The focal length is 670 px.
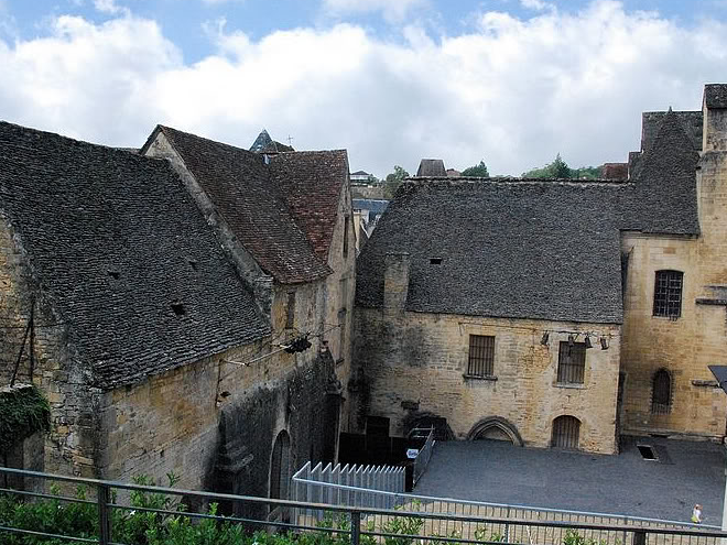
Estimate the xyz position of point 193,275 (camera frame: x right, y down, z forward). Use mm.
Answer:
(-4037, 78, 15730)

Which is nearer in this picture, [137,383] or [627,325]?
[137,383]

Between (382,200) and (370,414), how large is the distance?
53643 mm

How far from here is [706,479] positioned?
21092 mm

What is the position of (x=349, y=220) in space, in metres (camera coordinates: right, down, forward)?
(-0.50, -1.86, 23.82)

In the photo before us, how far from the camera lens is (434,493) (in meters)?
19.3

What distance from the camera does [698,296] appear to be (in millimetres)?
24710

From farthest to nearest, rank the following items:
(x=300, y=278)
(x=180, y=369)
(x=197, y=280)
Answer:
1. (x=300, y=278)
2. (x=197, y=280)
3. (x=180, y=369)

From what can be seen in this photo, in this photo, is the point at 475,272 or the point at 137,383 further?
the point at 475,272

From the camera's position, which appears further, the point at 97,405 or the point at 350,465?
the point at 350,465

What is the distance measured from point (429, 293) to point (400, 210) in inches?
170

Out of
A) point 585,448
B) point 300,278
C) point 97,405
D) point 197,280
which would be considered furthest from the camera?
point 585,448

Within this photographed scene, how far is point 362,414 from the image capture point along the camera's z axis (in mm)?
24967

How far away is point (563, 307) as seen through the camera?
23344 mm

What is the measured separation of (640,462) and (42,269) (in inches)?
769

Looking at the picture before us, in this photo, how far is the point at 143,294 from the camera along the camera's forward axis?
44.4ft

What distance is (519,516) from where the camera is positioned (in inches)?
682

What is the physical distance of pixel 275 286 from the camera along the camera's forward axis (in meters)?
17.4

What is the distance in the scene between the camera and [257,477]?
1594cm

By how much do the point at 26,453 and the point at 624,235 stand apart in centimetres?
2146

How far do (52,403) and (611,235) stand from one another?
2036 centimetres

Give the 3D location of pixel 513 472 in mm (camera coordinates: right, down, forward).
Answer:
(4766, 6357, 21245)

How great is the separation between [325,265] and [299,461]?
19.5 ft
